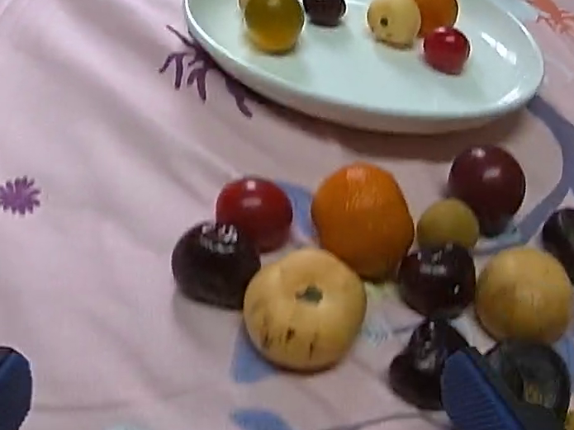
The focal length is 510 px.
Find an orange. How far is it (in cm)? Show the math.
Pixel: (360, 212)
Edges: (321, 184), (408, 250)
Apparent span = sqrt((408 - 321)^2 + (250 - 184)^2) = 109 px
Actual span: about 4.5 cm
Distance = focal length * actual span / apparent span = 510 * 4.5 / 109 = 21.1 cm
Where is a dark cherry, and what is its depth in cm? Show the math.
Pixel: (214, 260)
Edges: (196, 301), (232, 224)
Apparent span = sqrt((232 - 196)^2 + (301 - 224)^2) = 85 px
Actual span: about 3.3 cm
Distance = focal length * actual span / apparent span = 510 * 3.3 / 85 = 19.8 cm
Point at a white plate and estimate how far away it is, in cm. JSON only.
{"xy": [347, 77], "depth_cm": 31.2}
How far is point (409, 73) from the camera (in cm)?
32.0
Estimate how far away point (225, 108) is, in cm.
28.6
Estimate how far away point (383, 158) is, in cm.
26.6
